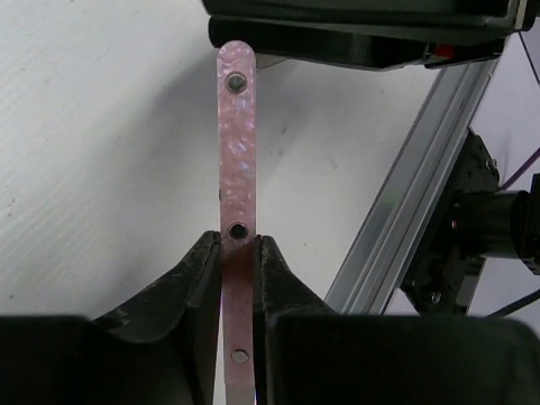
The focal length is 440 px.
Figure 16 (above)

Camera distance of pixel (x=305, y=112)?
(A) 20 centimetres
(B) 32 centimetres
B
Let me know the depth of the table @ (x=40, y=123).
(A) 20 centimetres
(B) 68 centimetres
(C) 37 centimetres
A
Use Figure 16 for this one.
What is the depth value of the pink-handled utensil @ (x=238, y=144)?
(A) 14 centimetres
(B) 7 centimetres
A
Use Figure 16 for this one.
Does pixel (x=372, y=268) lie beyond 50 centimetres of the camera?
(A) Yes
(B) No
B
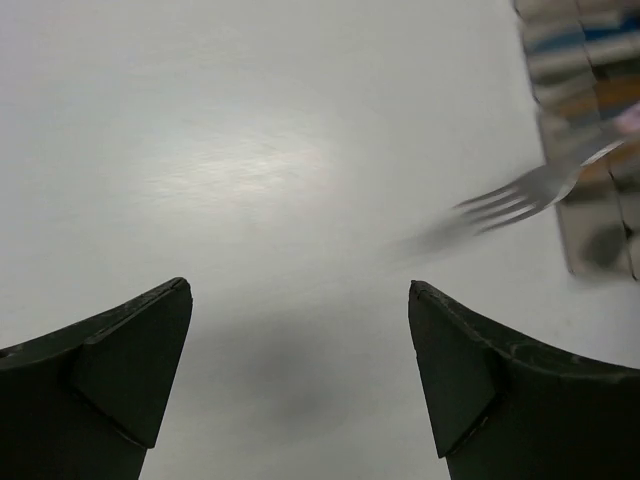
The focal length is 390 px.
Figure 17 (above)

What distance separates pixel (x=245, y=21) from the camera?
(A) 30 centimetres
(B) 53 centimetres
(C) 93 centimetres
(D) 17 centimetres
A
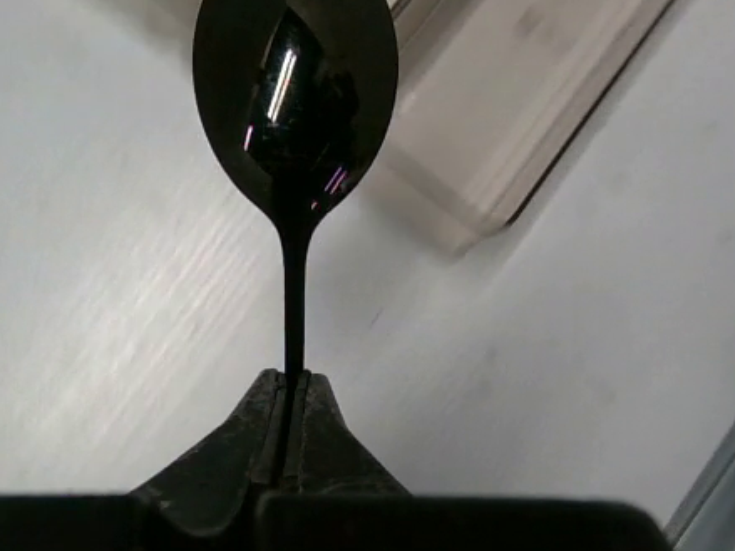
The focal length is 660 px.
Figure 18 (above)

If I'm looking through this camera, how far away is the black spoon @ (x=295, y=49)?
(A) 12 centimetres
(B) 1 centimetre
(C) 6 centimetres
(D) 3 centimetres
A
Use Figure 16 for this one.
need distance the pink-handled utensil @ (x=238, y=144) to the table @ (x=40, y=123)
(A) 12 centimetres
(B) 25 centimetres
A
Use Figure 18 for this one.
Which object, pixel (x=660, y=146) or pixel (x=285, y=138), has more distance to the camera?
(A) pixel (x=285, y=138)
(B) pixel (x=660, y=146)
B
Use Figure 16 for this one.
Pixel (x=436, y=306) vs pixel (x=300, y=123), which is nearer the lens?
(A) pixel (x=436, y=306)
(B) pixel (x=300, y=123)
B
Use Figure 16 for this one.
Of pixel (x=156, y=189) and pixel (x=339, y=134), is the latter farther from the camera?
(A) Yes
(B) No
A
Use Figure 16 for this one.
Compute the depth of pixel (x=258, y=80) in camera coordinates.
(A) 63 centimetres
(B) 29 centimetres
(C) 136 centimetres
B
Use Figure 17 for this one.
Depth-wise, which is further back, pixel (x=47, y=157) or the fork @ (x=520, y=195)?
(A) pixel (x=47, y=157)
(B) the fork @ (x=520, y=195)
B
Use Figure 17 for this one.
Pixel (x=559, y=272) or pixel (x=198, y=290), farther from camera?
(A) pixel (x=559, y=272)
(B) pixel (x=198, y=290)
A
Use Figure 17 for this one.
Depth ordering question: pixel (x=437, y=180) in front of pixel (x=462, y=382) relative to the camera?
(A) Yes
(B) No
B
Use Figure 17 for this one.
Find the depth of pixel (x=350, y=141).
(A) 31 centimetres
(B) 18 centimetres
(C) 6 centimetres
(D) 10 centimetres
A
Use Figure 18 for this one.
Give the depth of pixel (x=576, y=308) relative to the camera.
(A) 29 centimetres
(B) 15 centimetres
A
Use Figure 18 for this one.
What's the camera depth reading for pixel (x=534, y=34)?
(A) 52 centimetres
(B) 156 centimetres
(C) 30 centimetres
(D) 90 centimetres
C
